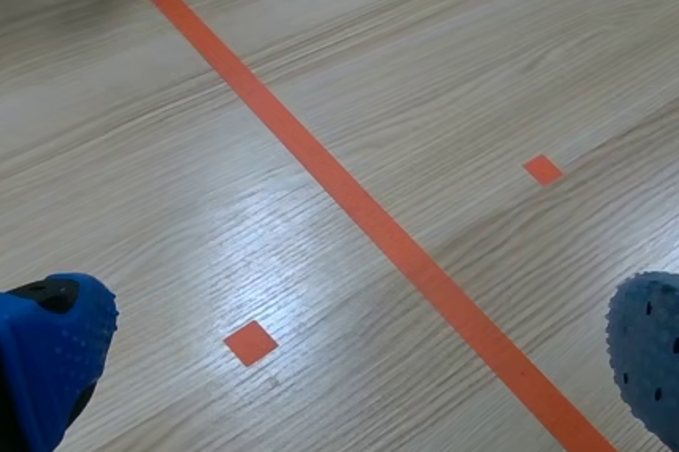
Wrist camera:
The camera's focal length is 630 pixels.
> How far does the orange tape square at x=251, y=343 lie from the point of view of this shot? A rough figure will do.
12 inches.
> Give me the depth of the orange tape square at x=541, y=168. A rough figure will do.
I'd estimate 15 inches.
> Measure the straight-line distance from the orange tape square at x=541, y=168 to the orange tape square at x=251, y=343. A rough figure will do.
~8 inches
